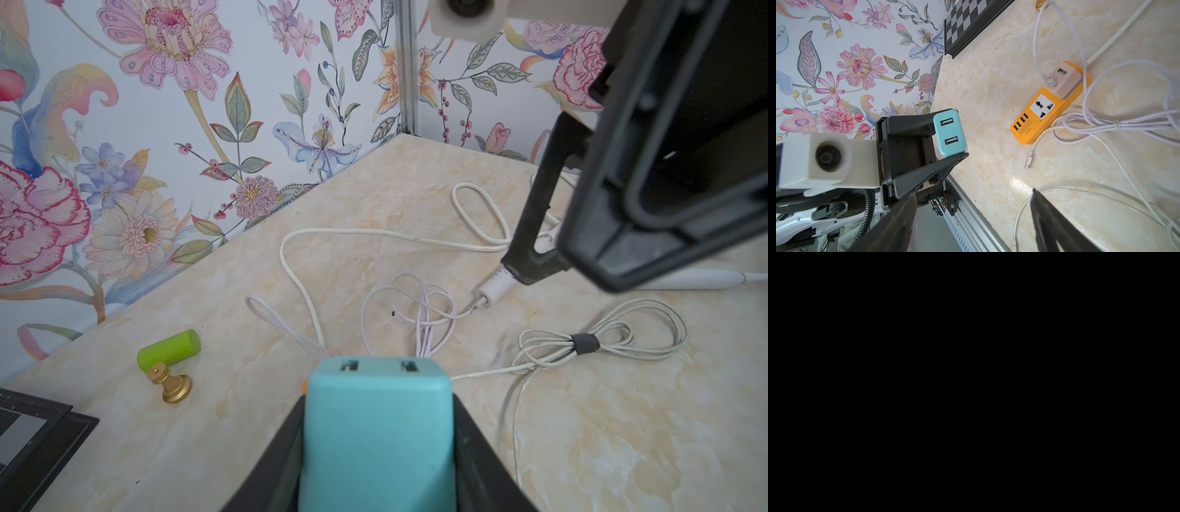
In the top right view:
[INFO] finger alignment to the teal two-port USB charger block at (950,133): Left 0.02 meters; up 0.02 meters.
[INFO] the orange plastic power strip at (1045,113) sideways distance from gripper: Right 0.13 meters.
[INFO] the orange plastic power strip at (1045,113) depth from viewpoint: 0.26 meters.
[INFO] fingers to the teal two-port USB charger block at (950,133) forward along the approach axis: 0.05 meters.
